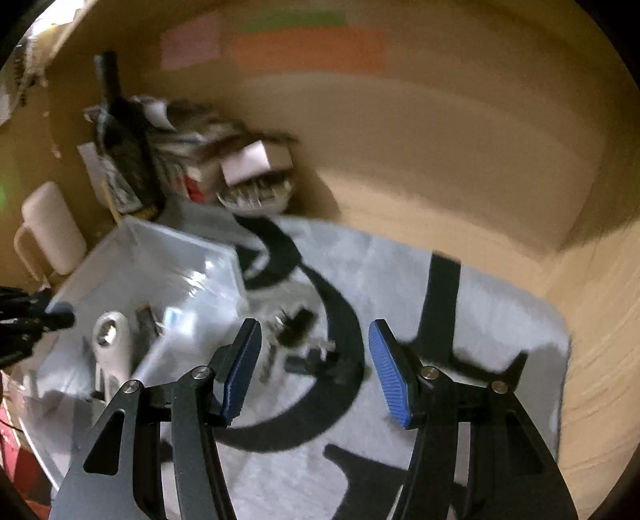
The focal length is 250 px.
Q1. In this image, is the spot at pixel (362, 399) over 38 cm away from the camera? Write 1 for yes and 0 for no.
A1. 0

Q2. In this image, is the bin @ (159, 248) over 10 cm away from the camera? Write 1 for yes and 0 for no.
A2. 1

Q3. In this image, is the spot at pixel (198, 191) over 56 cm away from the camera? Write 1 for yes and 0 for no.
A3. 0

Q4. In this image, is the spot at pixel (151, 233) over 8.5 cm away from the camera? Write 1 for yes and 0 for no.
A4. 1

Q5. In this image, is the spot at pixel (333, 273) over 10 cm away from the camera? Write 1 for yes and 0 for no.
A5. 1

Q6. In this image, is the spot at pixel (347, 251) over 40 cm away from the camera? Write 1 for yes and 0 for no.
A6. 0

